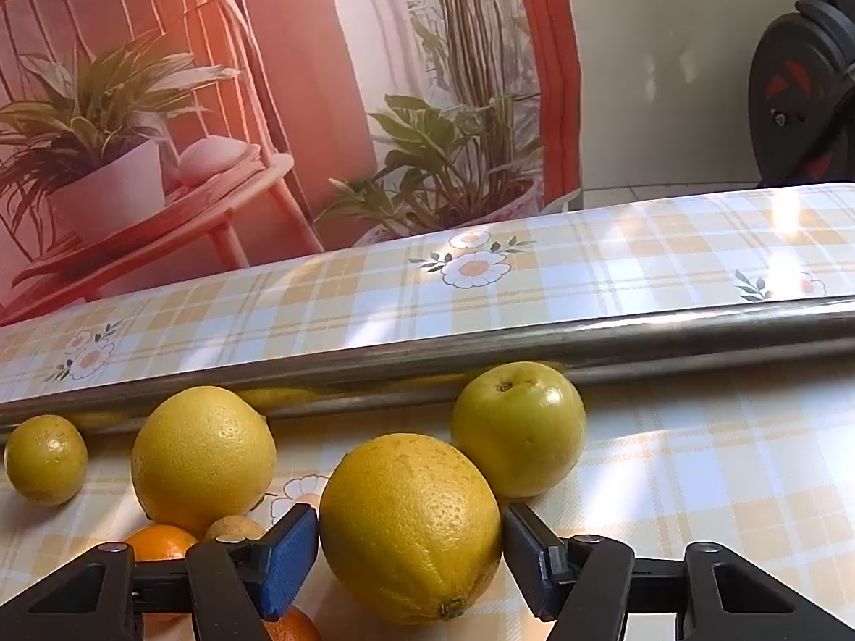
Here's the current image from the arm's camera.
<question>distance the green apple seen at [519, 428] and the large yellow lemon seen at [409, 526]
A. 6.0cm
B. 10.0cm
C. 16.7cm</question>
<answer>A. 6.0cm</answer>
<question>Width across the large yellow lemon, please.
A. 2.4cm
B. 1.3cm
C. 8.8cm
D. 4.6cm</question>
<answer>D. 4.6cm</answer>
<question>I need to know which is nearer the camera, the large yellow lemon or the green apple.
A. the large yellow lemon
B. the green apple</question>
<answer>A. the large yellow lemon</answer>
